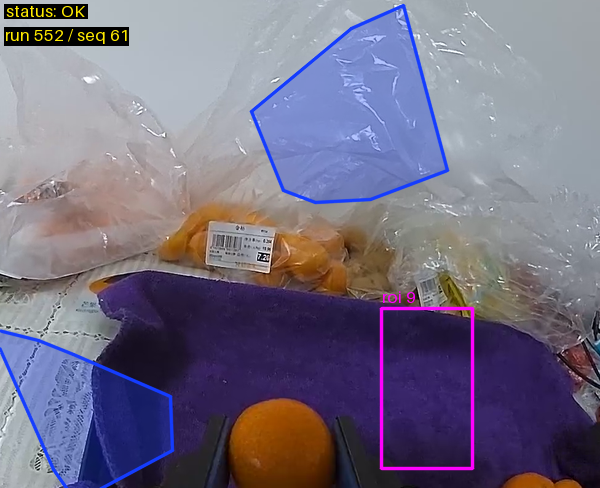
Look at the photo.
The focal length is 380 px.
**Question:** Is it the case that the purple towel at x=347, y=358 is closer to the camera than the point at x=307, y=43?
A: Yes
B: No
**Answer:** B

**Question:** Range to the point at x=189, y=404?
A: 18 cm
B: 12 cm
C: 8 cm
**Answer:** A

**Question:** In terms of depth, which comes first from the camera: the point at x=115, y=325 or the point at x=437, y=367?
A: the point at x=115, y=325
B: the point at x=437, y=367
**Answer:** A

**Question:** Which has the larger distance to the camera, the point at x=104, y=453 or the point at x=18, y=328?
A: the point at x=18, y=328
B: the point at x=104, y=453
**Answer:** A

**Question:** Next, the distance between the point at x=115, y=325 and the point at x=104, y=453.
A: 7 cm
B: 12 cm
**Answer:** B

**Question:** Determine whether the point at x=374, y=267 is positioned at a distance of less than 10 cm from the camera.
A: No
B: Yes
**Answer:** A

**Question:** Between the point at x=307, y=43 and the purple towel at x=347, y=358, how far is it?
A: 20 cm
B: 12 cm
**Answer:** A

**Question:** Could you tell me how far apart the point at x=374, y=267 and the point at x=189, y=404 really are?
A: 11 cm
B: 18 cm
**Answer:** B

